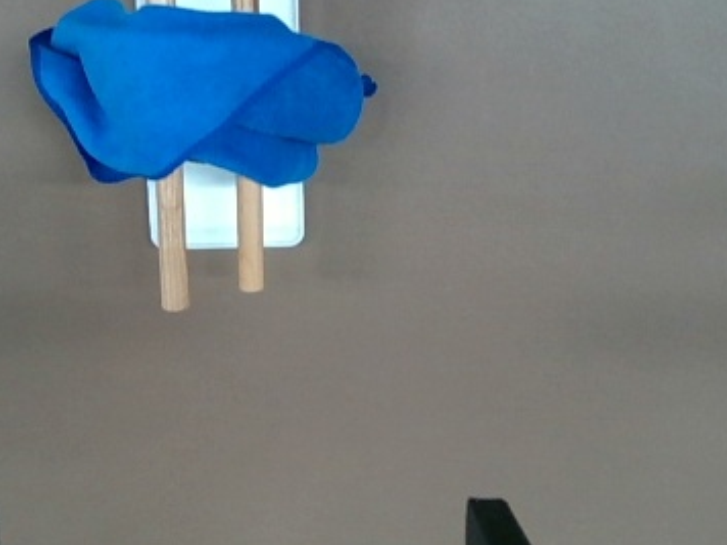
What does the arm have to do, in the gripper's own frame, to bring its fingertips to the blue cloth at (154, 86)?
Left by 55 mm; up by 106 mm; forward by 235 mm

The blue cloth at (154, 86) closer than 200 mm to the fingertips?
No

